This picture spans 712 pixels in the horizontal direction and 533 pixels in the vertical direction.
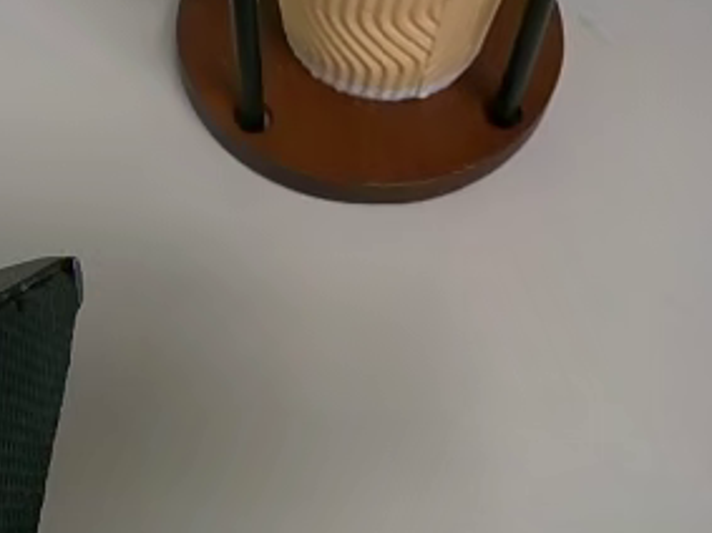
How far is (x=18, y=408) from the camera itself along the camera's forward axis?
8.3cm

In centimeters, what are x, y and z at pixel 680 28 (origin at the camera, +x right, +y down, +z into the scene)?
(9.1, -6.7, 28.1)

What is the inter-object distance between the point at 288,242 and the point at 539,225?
0.07 m

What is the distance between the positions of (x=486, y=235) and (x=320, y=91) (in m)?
0.06

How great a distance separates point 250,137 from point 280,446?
0.07m

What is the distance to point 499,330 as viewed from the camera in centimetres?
24.7

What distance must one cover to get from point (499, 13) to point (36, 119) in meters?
0.12

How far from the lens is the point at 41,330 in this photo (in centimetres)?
9.0

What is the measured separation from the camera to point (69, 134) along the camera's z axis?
0.26 meters

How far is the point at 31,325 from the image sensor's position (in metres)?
0.09

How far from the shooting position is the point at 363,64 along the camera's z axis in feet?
0.73

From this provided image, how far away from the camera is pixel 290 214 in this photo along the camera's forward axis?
255 mm

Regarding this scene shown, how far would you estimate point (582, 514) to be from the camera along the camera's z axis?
0.23 meters

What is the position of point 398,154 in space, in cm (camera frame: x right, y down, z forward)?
(1.0, -2.6, 23.3)

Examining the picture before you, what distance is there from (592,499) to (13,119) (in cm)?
17.3

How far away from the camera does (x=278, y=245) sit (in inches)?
9.91

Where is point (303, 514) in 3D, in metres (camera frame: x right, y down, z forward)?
(-0.012, 0.055, 0.222)

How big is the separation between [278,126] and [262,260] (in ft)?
0.12
